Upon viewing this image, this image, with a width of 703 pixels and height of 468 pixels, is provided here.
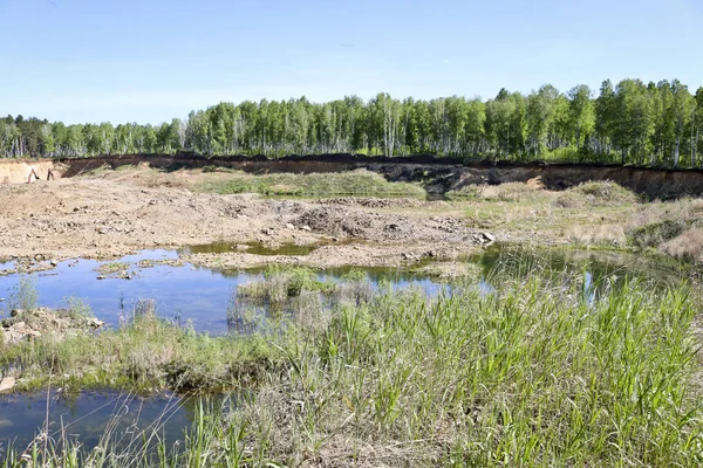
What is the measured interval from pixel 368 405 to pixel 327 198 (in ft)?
147

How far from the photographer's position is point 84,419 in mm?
9000

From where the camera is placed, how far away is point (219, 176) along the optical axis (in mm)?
65938

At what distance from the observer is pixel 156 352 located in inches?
425

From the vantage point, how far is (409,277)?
20188 millimetres

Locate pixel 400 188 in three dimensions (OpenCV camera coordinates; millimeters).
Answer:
(5304, -4920, 57438)

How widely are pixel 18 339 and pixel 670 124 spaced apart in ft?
202

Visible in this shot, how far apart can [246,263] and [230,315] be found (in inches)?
327

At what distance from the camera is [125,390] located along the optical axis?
10.0m

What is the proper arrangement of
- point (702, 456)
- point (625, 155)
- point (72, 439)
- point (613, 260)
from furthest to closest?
point (625, 155) > point (613, 260) > point (72, 439) > point (702, 456)

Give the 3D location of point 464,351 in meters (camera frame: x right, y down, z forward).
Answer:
(1.45, 1.51, 6.77)

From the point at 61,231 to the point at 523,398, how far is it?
27.9 metres

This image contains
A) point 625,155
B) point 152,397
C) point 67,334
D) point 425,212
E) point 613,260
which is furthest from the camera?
point 625,155

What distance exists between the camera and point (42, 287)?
1873 centimetres

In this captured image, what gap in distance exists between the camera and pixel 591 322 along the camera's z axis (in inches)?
275

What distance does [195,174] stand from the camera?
68.5m

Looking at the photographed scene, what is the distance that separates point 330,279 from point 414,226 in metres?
13.2

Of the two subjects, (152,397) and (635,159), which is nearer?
(152,397)

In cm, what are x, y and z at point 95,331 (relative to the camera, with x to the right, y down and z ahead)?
(-640, 245, 1316)

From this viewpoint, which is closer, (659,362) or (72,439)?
(659,362)

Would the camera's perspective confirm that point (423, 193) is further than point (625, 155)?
No

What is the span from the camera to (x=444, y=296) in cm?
792

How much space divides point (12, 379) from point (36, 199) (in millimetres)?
27309
